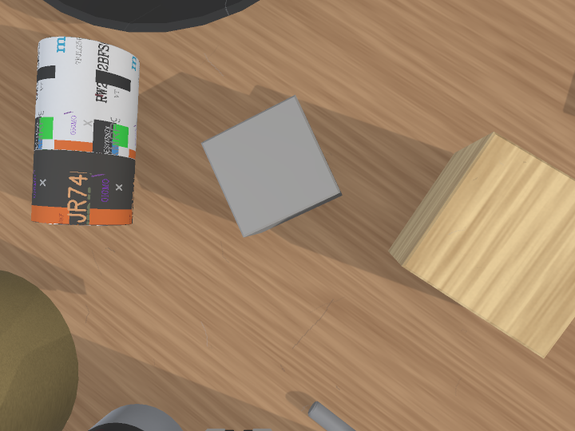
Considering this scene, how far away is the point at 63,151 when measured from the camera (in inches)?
5.27

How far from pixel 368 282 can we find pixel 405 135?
0.181 feet

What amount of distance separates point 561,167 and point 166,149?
14.3 cm

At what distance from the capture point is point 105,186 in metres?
0.14

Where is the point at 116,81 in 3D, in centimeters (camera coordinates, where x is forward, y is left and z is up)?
(14.1, 5.8, 4.5)

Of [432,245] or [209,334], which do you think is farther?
[209,334]

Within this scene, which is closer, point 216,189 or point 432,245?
point 432,245

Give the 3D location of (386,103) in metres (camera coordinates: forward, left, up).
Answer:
(0.150, -0.036, 0.041)

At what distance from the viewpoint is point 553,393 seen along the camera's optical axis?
143 millimetres

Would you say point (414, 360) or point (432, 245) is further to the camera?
point (414, 360)

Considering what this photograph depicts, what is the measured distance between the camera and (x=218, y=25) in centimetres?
15.9

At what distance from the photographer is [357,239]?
152 mm

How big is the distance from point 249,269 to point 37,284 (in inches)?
3.60

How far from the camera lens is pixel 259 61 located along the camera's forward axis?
0.16 m

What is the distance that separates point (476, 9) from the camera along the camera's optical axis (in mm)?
145

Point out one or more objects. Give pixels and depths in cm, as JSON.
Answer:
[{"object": "battery", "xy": [85, 133], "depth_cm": 13.5}, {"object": "block", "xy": [271, 168], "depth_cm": 12.8}, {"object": "cube", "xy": [499, 240], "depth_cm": 10.6}]

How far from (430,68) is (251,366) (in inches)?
5.08

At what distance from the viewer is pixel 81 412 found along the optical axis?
0.559 feet
